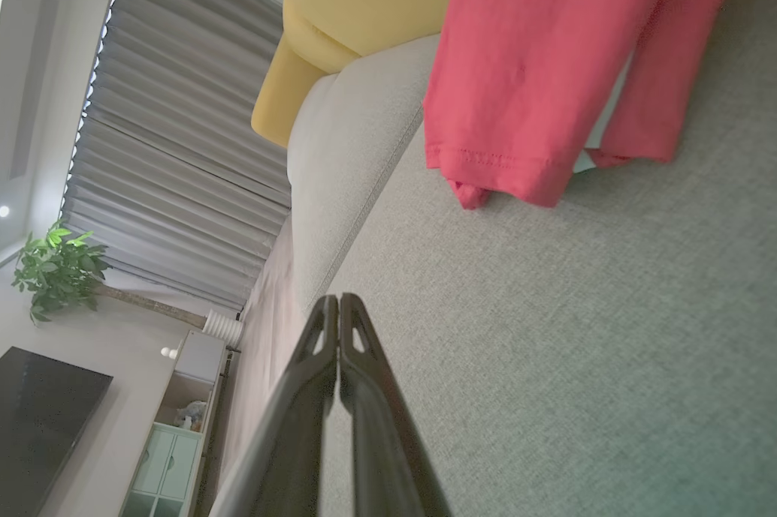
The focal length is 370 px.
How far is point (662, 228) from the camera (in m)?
0.129
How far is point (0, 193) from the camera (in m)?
3.015
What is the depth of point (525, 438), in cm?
14.7
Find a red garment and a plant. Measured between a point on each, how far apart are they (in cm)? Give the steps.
Red garment: pixel (542, 34), depth ≈ 16.4 cm
Plant: pixel (58, 266), depth ≈ 293.7 cm
Gap across the image ≈ 232.1 cm
Depth gap = 293.7 − 16.4 = 277.3 cm
Distance = √(gap across the image² + depth gap²) = √(232.1² + 277.3²) = 361.6 cm
